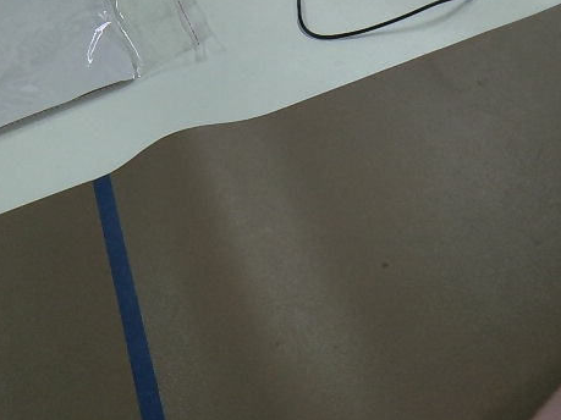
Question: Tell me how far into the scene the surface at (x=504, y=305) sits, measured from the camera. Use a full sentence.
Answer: Along the camera's viewing axis, the surface at (x=504, y=305) is 24.5 centimeters out.

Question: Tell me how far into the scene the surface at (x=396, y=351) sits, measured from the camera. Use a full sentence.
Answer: Along the camera's viewing axis, the surface at (x=396, y=351) is 24.2 centimeters out.

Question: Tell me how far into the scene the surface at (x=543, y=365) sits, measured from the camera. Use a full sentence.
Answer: Along the camera's viewing axis, the surface at (x=543, y=365) is 22.8 centimeters out.

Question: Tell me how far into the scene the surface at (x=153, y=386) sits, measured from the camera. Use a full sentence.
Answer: Along the camera's viewing axis, the surface at (x=153, y=386) is 25.3 centimeters out.

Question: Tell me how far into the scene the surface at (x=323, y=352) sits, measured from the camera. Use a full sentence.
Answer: Along the camera's viewing axis, the surface at (x=323, y=352) is 24.8 centimeters out.

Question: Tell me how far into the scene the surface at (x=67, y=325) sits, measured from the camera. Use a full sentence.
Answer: Along the camera's viewing axis, the surface at (x=67, y=325) is 27.8 centimeters out.

